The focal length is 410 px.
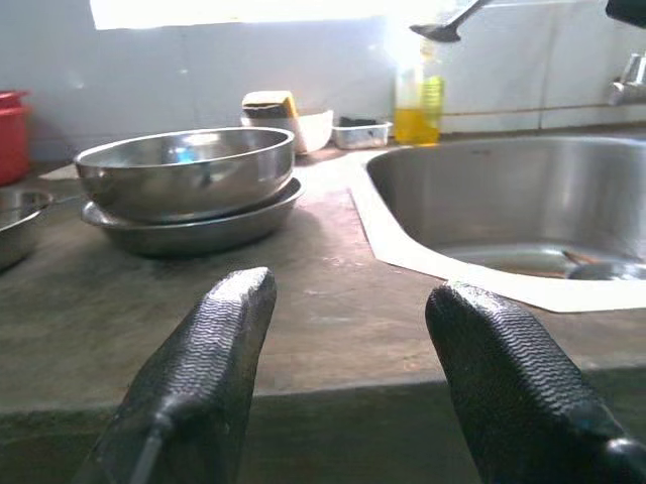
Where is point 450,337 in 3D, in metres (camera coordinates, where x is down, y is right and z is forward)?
(0.021, 0.026, 0.088)

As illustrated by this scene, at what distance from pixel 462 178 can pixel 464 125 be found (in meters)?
0.102

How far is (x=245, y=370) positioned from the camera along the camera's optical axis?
7.2 centimetres

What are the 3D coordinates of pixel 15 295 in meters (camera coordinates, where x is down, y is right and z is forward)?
(0.034, -0.183, 0.237)

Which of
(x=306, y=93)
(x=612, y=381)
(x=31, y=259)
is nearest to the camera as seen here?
(x=612, y=381)

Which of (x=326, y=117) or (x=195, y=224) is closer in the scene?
(x=195, y=224)

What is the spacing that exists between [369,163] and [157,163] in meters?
0.280

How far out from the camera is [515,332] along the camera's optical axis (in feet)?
0.234

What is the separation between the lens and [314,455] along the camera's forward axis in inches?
6.45

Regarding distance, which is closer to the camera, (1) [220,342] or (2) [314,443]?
(1) [220,342]

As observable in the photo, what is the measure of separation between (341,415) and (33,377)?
129mm

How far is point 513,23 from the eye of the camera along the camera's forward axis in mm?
622

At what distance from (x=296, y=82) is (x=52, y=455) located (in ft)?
1.930

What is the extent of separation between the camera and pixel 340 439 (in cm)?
16.1

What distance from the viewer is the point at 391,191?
22.81 inches

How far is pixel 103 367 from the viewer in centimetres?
17.2

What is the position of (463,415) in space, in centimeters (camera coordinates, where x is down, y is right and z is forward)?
(3.5, 2.7, 8.0)

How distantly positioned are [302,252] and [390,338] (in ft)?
0.353

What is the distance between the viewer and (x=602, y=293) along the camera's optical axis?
0.201 meters

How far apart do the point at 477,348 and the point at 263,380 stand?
10.6cm

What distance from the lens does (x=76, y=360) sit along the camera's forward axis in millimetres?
178

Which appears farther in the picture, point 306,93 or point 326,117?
point 306,93

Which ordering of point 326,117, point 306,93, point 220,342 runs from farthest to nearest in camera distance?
point 306,93, point 326,117, point 220,342
